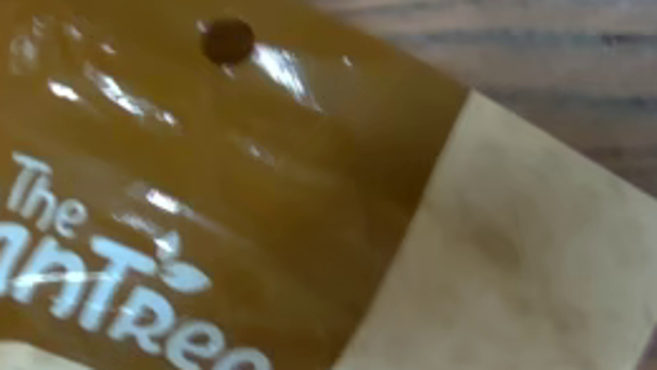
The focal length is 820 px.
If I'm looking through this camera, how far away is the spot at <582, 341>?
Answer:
It's about 130 mm away.
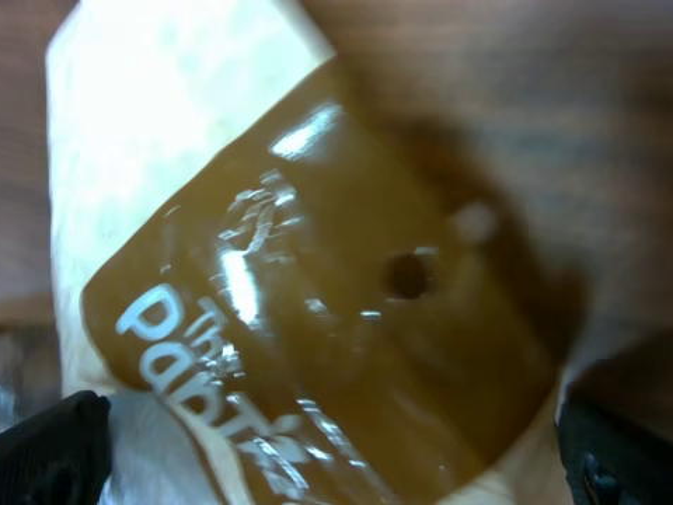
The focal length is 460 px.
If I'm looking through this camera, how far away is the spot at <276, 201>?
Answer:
It's about 111 mm away.
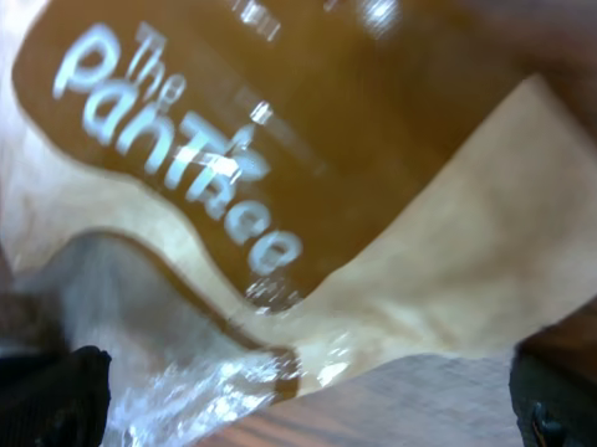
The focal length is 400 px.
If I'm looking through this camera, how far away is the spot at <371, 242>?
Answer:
It's about 97 mm away.
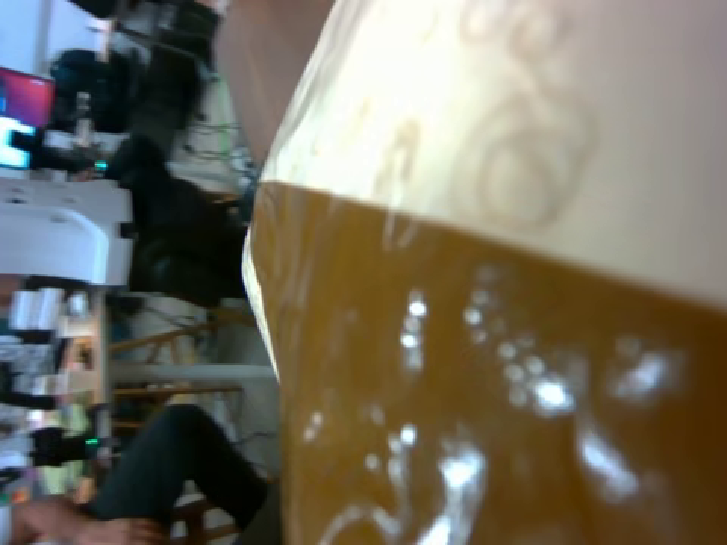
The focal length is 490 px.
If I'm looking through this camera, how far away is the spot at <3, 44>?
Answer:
It's about 3140 mm away.
